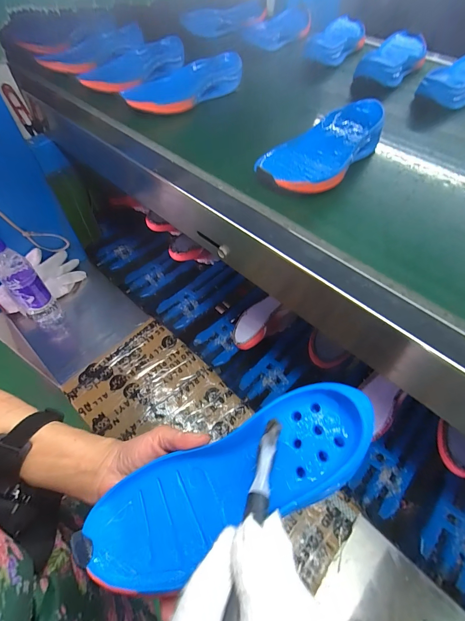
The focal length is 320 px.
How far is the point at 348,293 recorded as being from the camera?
312 mm

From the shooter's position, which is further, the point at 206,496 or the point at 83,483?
the point at 83,483

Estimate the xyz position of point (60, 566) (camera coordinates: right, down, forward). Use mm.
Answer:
(-164, 244, 302)

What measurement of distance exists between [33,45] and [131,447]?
0.82 metres

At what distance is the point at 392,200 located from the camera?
40.1 centimetres

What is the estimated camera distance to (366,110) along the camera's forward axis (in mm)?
469

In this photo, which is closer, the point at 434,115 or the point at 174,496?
the point at 174,496

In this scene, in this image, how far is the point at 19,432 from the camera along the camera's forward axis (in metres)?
0.31

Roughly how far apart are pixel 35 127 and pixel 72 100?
0.13 m

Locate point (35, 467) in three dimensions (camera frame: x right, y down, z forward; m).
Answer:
(-0.186, 0.148, 0.299)

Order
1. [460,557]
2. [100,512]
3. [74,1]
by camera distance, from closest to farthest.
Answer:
[100,512]
[460,557]
[74,1]

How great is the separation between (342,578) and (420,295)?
45.8 centimetres

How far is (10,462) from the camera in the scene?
0.30m

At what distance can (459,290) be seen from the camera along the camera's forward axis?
0.32m

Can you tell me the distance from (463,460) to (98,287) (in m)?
0.85

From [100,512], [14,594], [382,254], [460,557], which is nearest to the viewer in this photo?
[14,594]

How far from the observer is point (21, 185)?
2.287ft

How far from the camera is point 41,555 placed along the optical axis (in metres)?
0.30

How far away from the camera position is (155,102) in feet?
1.65

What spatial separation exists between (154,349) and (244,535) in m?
0.56

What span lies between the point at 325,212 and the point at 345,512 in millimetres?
483

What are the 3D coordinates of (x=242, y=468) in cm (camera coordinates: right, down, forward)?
(0.8, 12.7, 25.5)

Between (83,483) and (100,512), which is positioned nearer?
(100,512)
